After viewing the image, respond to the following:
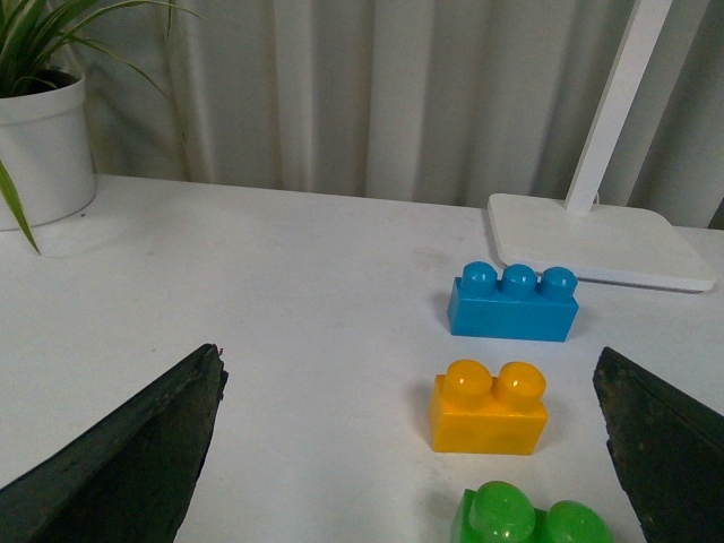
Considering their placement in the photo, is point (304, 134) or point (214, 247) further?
point (304, 134)

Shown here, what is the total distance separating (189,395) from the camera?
82 millimetres

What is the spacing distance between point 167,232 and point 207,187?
123 mm

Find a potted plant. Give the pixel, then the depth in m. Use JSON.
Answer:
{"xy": [40, 126], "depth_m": 0.430}

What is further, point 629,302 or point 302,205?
point 302,205

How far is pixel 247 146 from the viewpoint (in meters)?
0.655

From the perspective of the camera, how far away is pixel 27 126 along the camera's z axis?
42.0 centimetres

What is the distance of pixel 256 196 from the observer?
1.913ft

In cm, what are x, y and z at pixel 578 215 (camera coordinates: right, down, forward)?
(26.7, -7.7, 55.2)

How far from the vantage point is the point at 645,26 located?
436 mm

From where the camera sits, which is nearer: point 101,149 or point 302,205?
point 302,205

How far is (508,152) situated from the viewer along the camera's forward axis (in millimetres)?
612

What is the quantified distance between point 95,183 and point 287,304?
1.074ft

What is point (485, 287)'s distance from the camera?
1.167ft

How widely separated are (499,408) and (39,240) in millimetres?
474

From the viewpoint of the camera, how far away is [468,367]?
267 mm

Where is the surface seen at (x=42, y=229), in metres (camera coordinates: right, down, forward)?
(-0.342, -0.053, 0.479)

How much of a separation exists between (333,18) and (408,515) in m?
0.542
